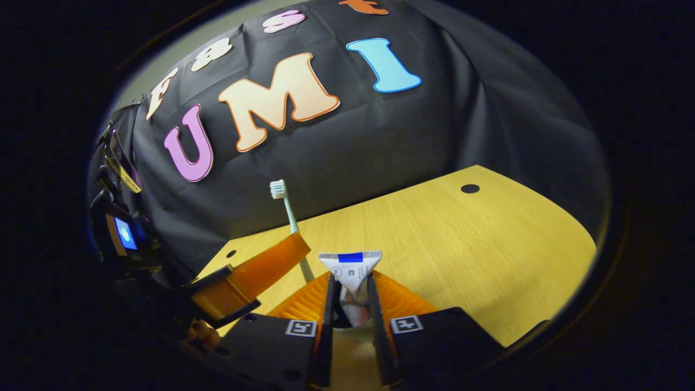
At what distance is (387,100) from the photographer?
44.9 centimetres

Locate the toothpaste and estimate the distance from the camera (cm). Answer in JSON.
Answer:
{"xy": [351, 269], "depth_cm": 11.9}

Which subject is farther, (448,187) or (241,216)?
(241,216)

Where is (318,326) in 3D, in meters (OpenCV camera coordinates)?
(-0.015, 0.073, 0.066)

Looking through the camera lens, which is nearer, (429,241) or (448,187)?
(429,241)

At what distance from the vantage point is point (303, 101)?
0.444 meters

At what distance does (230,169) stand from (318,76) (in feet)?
1.533

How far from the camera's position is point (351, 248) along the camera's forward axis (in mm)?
355

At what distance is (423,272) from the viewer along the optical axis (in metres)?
0.228

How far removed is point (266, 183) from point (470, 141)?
30.29 inches

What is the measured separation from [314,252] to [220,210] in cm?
49.6

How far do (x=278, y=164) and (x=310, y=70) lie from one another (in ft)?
1.234

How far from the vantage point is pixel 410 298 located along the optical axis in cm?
9.0

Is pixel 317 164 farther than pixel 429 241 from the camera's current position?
Yes

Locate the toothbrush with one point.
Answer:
(287, 216)

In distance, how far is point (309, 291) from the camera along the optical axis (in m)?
0.106

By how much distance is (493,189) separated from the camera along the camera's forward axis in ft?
1.058

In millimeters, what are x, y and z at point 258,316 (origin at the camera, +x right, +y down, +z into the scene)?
(-47, 70, 63)

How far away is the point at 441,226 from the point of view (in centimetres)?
30.5
